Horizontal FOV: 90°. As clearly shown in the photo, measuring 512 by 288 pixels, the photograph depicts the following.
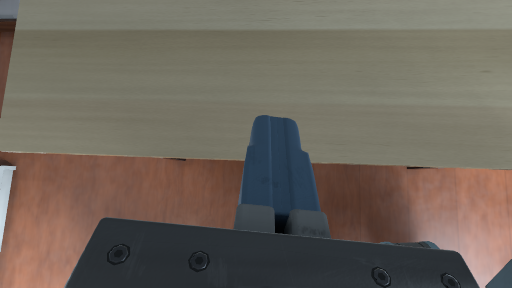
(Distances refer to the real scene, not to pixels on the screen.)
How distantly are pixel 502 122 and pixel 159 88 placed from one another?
20.34 inches

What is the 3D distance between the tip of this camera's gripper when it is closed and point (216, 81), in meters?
0.307

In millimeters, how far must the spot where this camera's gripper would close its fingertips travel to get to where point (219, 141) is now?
276

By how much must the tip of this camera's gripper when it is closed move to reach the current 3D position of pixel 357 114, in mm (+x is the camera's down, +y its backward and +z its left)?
(-46, -259, -146)

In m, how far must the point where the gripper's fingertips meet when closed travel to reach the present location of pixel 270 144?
0.029

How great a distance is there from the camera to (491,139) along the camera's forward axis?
372 mm

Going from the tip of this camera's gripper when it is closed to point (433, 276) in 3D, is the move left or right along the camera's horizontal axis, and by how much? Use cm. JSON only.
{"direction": "right", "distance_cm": 3.7}

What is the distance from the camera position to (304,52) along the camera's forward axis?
408 mm

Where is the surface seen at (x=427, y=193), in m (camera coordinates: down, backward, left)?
(0.204, -1.068, -0.706)

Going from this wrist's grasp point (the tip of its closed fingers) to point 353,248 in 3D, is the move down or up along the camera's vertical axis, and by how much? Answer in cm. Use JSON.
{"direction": "down", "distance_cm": 2.6}

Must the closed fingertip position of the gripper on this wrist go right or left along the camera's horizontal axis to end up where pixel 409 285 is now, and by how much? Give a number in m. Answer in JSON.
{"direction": "right", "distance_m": 0.030}

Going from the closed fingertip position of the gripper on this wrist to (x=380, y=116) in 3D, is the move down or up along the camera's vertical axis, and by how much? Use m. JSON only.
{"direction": "up", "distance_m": 0.042}

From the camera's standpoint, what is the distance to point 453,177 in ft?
3.505

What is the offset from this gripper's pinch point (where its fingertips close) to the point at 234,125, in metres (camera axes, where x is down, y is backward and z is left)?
(-0.030, -0.270, 0.040)

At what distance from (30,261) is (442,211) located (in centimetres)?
177.6

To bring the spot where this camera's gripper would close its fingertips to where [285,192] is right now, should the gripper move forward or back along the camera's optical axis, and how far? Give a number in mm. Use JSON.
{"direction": "back", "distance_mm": 45}

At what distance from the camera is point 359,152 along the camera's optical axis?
15.08 inches

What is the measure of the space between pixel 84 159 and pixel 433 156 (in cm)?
132.5

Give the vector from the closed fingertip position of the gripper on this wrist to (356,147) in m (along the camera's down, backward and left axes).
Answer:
(0.004, -0.253, -0.142)

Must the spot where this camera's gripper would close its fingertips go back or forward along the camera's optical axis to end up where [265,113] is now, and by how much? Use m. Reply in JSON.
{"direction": "forward", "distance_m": 0.269}
